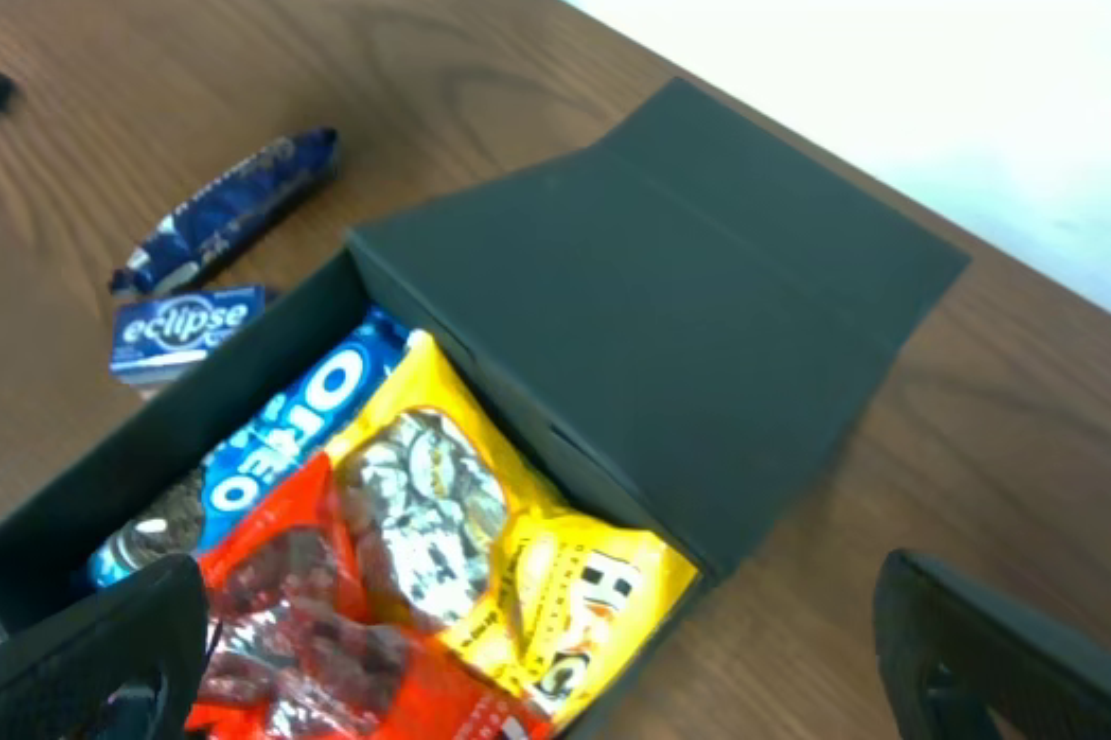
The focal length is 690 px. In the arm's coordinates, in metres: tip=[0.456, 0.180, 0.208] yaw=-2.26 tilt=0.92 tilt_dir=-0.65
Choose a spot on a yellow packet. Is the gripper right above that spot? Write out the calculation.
Yellow packet: pixel (543, 590)
Spot straight below the gripper: (551, 675)
Gap right in the image: about -0.002 m
Gap up in the image: about 0.028 m
Image right, in the arm's axes = (cos(yaw), sin(yaw)) = (cos(-2.26), sin(-2.26)) = (-0.636, -0.772)
Image up, in the arm's axes = (-sin(yaw), cos(yaw)) = (0.772, -0.636)
Move = gap right * image right + gap up * image up = -0.002 * (-0.636, -0.772) + 0.028 * (0.772, -0.636) = (0.023, -0.016) m
New position = tip + move = (0.456, 0.180) + (0.023, -0.016) = (0.479, 0.164) m
Length of the move = sqrt(0.023^2 + (-0.016)^2) = 0.028 m
Lined up (within 0.02 m)? 0.028 >= 0.02, so no
